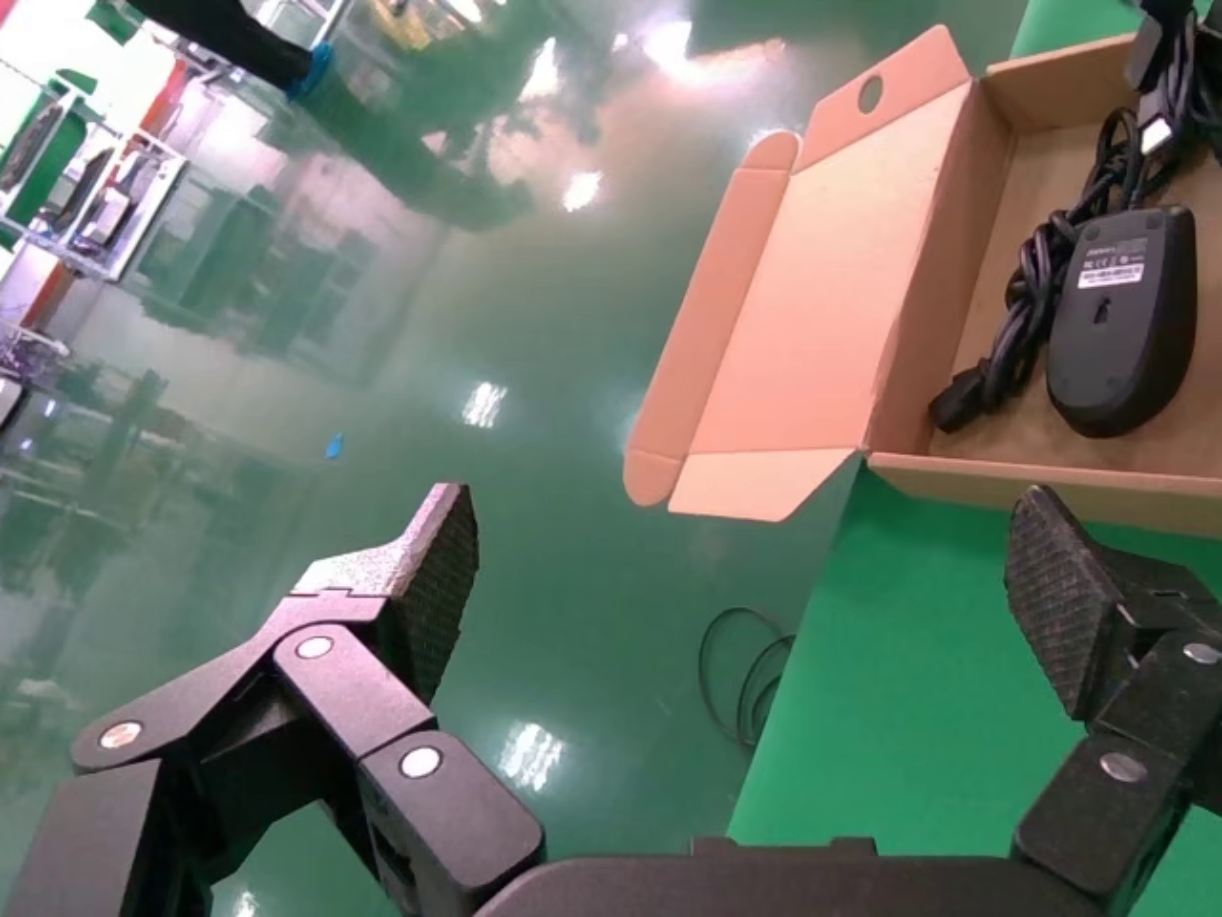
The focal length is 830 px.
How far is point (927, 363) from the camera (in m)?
0.450
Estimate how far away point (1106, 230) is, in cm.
38.2
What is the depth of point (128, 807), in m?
0.084
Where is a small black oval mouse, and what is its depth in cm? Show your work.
Pixel: (1123, 318)
Endpoints: (1120, 213), (1120, 432)
Span in the image = 432 - 213 = 219 px
True span ≈ 10.0 cm
Depth = focal length × true span / span in the image = 830 × 10.0 / 219 = 37.9 cm
